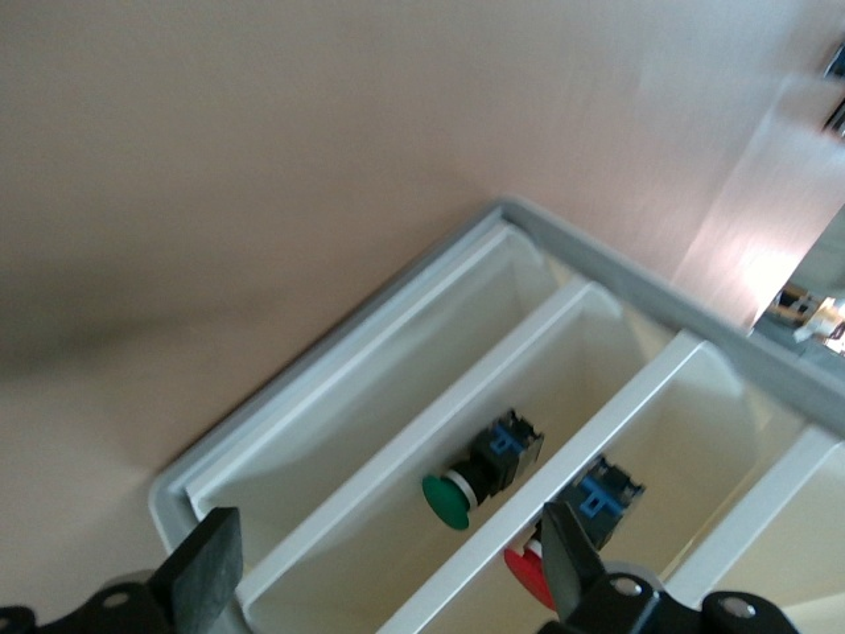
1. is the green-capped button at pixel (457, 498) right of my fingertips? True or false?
true
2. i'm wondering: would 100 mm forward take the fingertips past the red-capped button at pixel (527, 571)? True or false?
true
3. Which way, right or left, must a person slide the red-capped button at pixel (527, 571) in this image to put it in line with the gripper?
left
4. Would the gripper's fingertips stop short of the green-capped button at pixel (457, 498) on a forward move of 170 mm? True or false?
false
